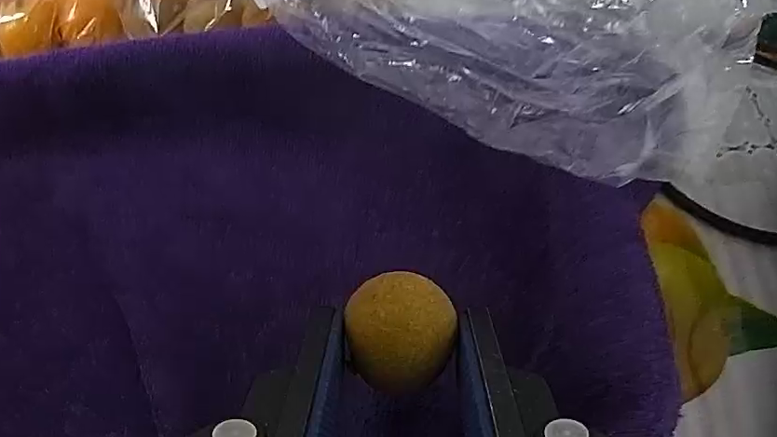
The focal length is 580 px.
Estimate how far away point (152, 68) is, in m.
0.170
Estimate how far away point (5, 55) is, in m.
0.213
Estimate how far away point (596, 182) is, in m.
0.128
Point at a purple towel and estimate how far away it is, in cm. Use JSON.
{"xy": [86, 244], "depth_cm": 16.2}
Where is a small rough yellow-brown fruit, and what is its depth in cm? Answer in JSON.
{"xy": [401, 316], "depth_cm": 11.3}
